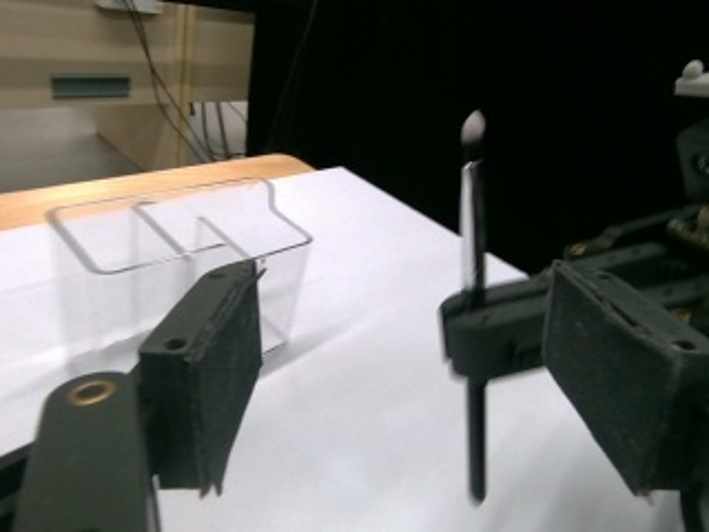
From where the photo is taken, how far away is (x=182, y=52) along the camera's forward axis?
1.433m

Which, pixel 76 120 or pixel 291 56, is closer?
pixel 291 56

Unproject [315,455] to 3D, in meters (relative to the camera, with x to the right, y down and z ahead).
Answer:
(-0.022, 0.106, 0.267)

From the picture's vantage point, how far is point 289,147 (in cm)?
152.1

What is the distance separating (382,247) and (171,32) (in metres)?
1.245

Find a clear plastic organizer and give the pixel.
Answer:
(182, 251)

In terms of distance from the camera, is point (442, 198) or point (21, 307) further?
point (442, 198)

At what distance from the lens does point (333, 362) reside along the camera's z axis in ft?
1.087

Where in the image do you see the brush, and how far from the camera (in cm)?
(475, 275), 16.0 cm

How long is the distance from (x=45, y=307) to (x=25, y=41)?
1.180 m

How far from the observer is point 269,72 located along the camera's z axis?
1.424m

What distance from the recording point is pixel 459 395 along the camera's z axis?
334mm

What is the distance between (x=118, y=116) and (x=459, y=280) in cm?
172.2

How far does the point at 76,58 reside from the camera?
4.083 ft

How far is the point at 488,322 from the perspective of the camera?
0.151m

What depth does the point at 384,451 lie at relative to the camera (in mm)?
280

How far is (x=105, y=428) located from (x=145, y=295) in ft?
0.561

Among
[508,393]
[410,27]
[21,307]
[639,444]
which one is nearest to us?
[639,444]

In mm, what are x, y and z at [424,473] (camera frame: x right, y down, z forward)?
(40, 119, 274)
